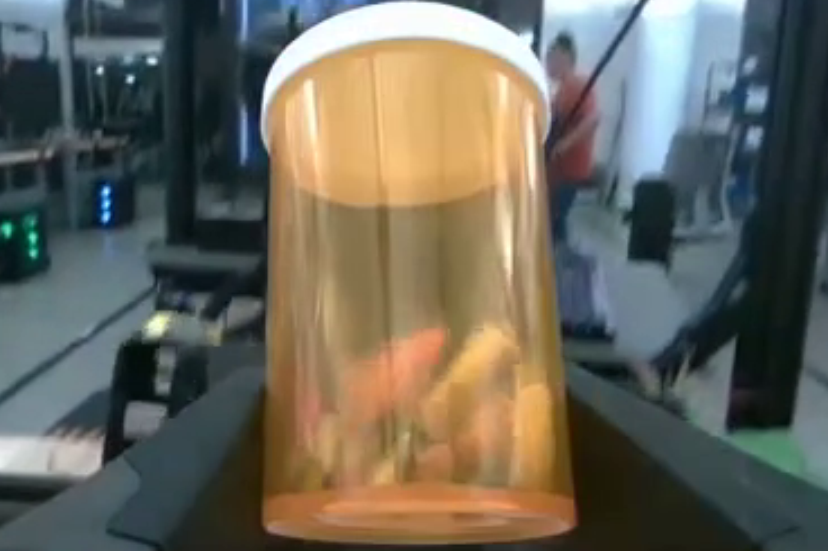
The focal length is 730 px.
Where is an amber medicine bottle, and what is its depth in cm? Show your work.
Pixel: (406, 277)
Edges: (271, 272), (552, 272)
Span in pixels = 552 − 271 = 281 px
Real span ≈ 3.7 cm
Distance = focal length × real span ÷ span in pixels = 730 × 3.7 ÷ 281 = 9.6 cm
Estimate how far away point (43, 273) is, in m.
4.701
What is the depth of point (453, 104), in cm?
9.6
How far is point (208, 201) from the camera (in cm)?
107.4
